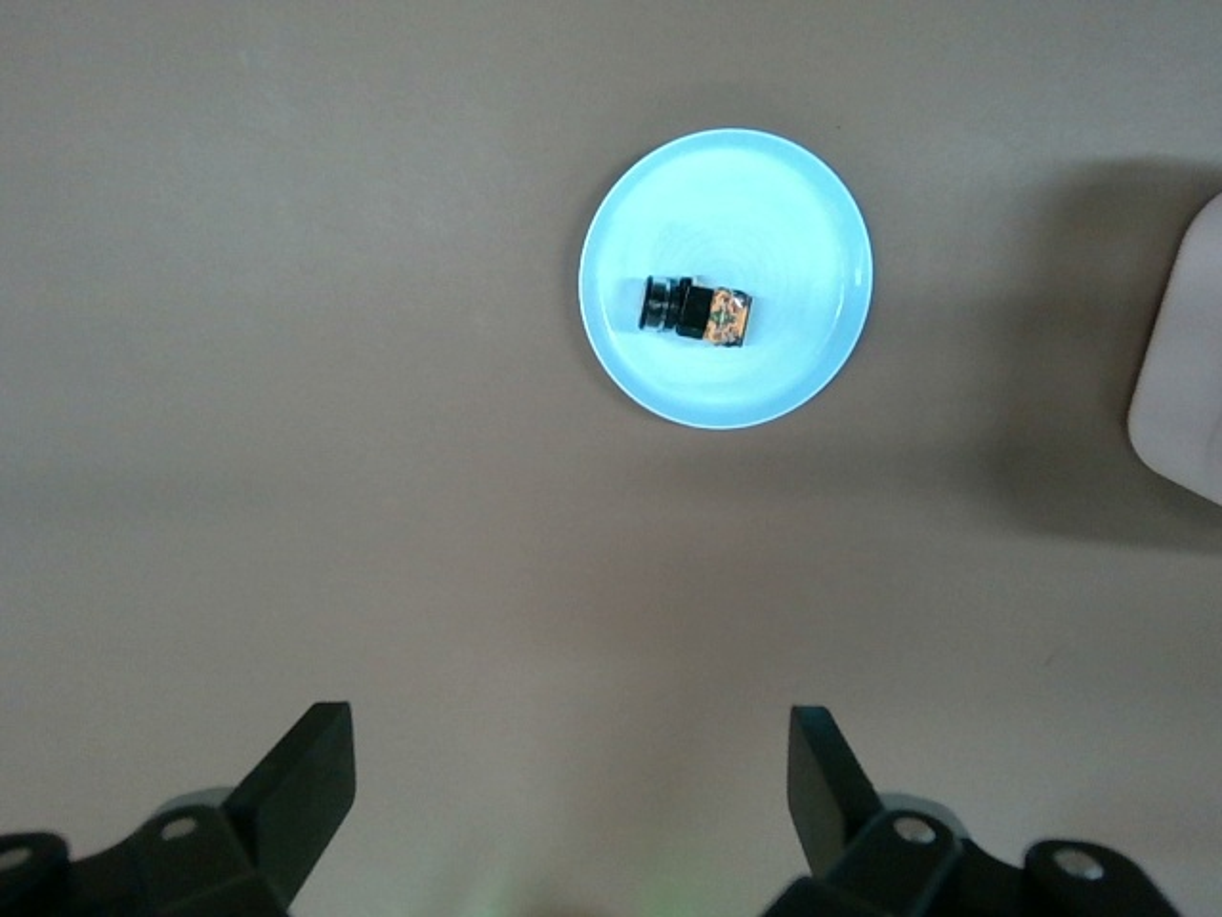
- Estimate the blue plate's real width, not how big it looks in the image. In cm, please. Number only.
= 18.6
